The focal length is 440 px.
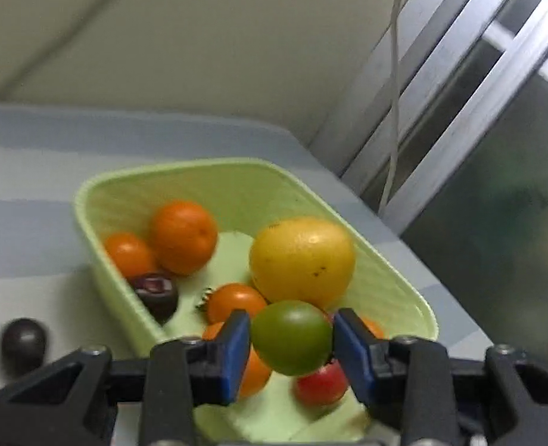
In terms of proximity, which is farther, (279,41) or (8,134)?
(279,41)

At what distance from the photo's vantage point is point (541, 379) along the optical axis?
0.248ft

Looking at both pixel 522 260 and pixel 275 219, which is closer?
pixel 275 219

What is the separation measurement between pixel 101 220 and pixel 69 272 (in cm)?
3.4

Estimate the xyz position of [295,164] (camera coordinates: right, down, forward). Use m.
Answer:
(0.023, -0.064, 0.483)

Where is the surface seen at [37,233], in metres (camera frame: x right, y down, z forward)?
(-0.136, 0.006, 0.229)

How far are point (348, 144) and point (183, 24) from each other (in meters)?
0.312

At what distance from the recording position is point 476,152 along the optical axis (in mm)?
482

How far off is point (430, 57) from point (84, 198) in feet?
1.655

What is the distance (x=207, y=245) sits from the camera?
0.246 metres

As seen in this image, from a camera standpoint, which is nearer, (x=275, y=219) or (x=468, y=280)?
(x=275, y=219)

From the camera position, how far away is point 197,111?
1.580 ft

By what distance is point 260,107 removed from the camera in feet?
1.740

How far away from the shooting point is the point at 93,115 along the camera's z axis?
1.195ft

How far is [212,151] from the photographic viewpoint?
41.4cm

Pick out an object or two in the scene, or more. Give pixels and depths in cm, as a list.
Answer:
- yellow fruit (302,262): 24.3 cm
- red tomato (320,384): 21.3 cm
- light green basket (121,188): 22.7 cm
- dark plum (155,293): 19.5 cm
- green tomato (292,337): 13.6 cm

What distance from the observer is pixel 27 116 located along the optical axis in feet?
1.021

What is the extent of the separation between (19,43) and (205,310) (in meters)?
0.273
